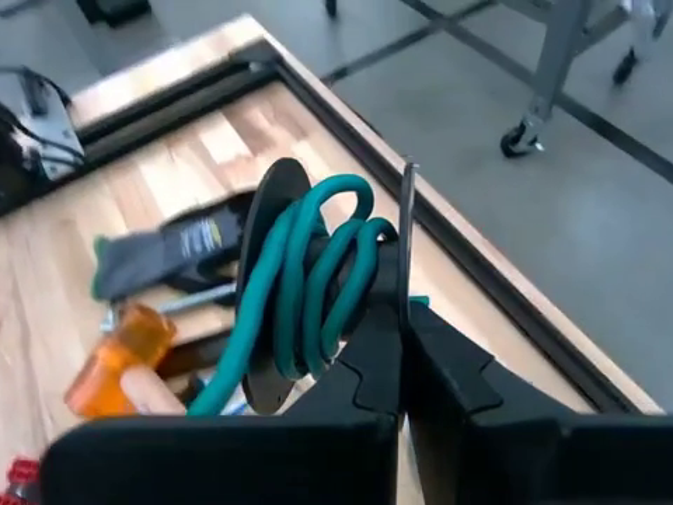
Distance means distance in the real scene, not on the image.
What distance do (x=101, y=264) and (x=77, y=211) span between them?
0.448 ft

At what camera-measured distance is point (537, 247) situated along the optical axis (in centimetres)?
138.4

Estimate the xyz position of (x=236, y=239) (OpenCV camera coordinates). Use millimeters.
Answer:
(-108, -15, 495)

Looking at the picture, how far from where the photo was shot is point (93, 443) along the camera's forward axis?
0.034 m

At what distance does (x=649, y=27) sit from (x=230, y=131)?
1.459 m

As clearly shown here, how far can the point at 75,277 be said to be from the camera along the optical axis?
0.524 metres

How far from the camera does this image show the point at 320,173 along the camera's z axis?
56.2cm

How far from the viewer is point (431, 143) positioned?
1.699 m

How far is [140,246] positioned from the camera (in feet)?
1.661

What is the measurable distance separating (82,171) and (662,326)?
139.5cm

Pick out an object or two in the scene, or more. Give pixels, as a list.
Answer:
- coiled teal cable [313, 282]

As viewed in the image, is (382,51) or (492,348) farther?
(382,51)

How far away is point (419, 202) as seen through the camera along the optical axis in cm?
50.3

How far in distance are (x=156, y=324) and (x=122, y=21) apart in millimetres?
2681

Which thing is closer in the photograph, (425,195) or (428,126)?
(425,195)

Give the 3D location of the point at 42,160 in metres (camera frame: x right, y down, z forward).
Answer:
(-0.382, -0.120, 0.596)

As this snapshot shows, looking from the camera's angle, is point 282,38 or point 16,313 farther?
point 282,38

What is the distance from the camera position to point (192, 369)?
430 millimetres
